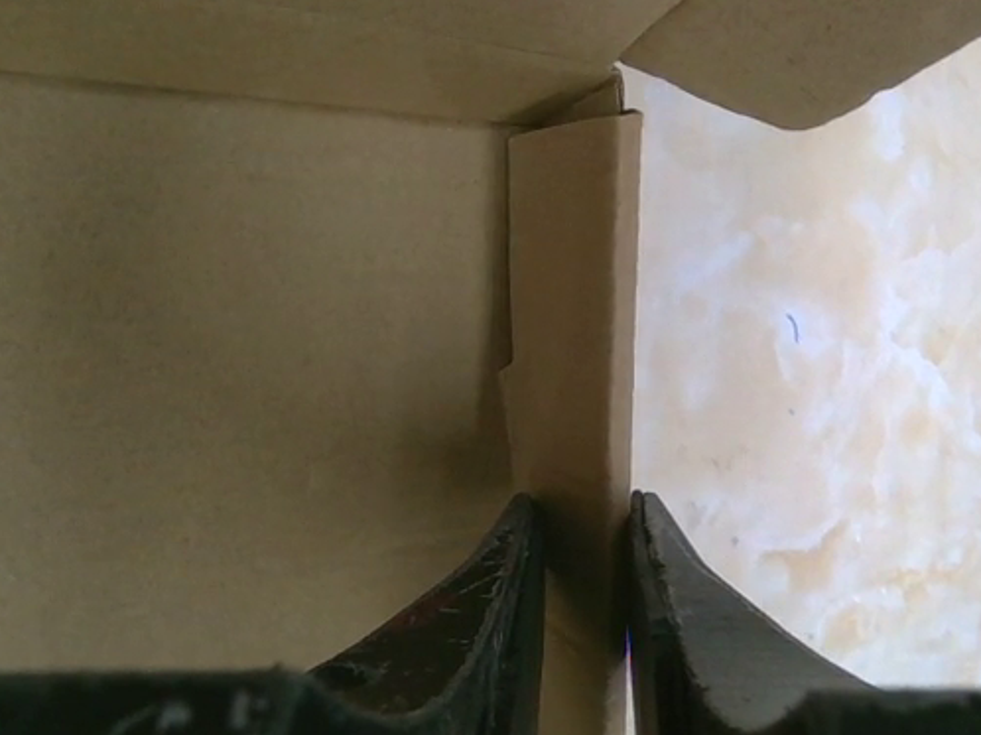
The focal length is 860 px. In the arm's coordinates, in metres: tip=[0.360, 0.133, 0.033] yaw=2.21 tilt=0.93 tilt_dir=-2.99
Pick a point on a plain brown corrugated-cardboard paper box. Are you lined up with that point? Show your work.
Plain brown corrugated-cardboard paper box: pixel (156, 310)
Where the gripper would land, going straight down: (545, 495)
Error right in the image ~ -0.066 m
Error up in the image ~ 0.034 m
Image right, in the arm's axes = (cos(yaw), sin(yaw)) = (cos(2.21), sin(2.21)) = (-0.597, 0.803)
Image up, in the arm's axes = (-sin(yaw), cos(yaw)) = (-0.803, -0.597)
Move = error right * image right + error up * image up = -0.066 * (-0.597, 0.803) + 0.034 * (-0.803, -0.597) = (0.012, -0.073) m
Target = tip + move = (0.360, 0.133) + (0.012, -0.073) = (0.372, 0.060) m
Distance to move = sqrt(0.012**2 + (-0.073)**2) = 0.074 m
Lined up (within 0.02 m)? 0.074 >= 0.02, so no
